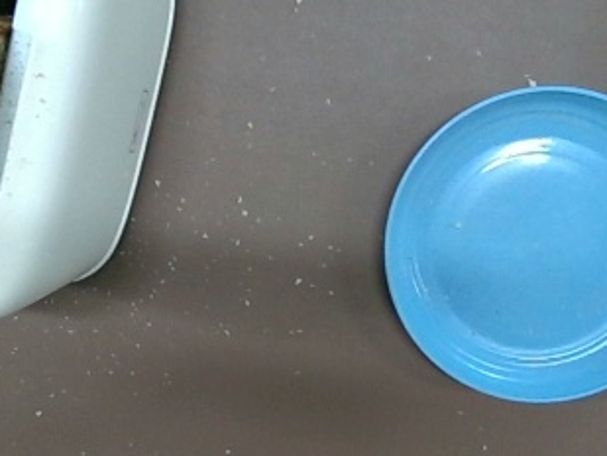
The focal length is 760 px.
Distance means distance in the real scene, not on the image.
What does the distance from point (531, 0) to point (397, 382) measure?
0.849 feet

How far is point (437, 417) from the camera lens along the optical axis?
51.0 cm

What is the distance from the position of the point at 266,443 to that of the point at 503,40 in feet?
1.004

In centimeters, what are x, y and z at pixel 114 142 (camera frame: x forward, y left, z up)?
(40.4, 10.0, 4.5)

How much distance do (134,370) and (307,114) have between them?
20.5cm

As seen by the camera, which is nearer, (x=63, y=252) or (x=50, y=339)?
(x=63, y=252)

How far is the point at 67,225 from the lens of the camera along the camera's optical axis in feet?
1.201

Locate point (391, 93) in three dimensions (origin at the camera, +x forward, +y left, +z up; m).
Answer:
(0.483, -0.056, 0.085)

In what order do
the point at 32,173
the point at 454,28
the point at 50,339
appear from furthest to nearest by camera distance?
the point at 50,339, the point at 454,28, the point at 32,173

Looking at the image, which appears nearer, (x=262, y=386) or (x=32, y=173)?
(x=32, y=173)

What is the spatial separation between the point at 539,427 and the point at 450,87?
23.5 centimetres

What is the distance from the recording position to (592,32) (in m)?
0.475

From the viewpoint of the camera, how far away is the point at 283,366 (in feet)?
1.665

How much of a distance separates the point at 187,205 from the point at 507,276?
211mm

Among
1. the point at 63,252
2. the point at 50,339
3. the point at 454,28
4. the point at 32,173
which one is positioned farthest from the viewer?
the point at 50,339

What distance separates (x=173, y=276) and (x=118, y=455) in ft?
0.432

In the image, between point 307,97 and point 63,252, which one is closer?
point 63,252

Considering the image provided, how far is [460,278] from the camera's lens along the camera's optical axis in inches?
19.26

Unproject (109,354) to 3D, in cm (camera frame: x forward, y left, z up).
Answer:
(50.9, 13.0, -8.5)

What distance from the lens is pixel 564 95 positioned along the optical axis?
0.460 metres

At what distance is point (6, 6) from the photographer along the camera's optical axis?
355 mm

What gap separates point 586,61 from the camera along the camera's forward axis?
478 mm

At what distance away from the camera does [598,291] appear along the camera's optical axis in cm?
48.7
